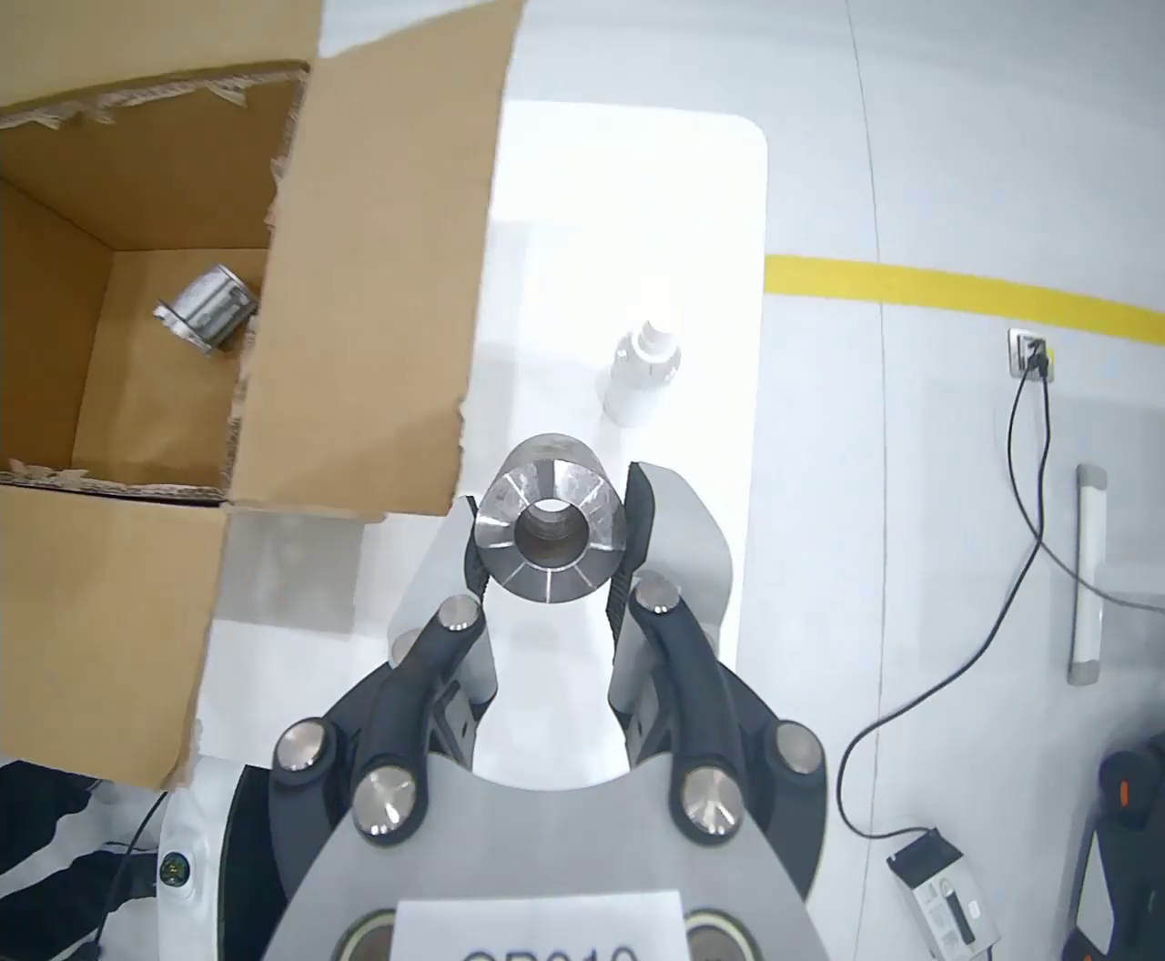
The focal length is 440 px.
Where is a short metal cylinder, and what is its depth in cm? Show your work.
Pixel: (216, 301)
Opposite edges: (177, 334), (237, 277)
Span in pixels = sqrt((237 - 177)^2 + (334 - 277)^2) = 83 px
True span ≈ 6.2 cm
Distance from the camera = focal length * true span / span in pixels = 440 * 6.2 / 83 = 32.9 cm
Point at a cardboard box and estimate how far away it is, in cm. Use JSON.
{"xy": [143, 178], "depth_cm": 29.1}
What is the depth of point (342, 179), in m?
0.20
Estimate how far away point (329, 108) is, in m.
0.21
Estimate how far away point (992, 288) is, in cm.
94.6
